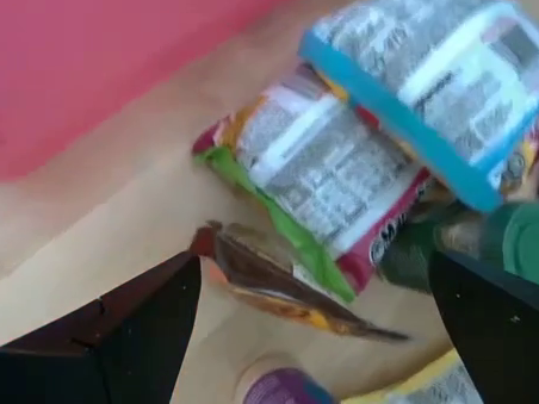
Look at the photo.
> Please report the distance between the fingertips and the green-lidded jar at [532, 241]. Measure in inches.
Estimated at 3.9 in.
